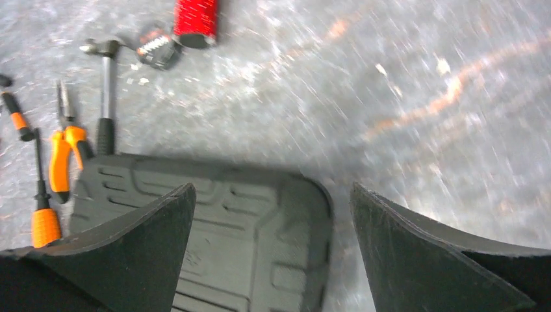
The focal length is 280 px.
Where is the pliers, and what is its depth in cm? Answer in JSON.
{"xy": [69, 140], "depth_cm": 34.5}
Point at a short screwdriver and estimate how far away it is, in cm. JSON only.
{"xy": [45, 222], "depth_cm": 35.2}
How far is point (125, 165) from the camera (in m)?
0.251
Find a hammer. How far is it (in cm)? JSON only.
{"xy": [106, 48], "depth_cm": 34.1}
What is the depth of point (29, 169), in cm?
39.9
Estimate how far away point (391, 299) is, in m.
0.099
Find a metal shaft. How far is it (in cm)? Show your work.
Position in the image: (108, 79)
Opposite edges: (107, 117), (109, 57)
Apparent size = √((109 - 107)² + (117 - 57)²) = 60 px
Actual size ≈ 7.6 cm
Distance = focal length · actual size / apparent size = 280 · 7.6 / 60 = 35.5 cm
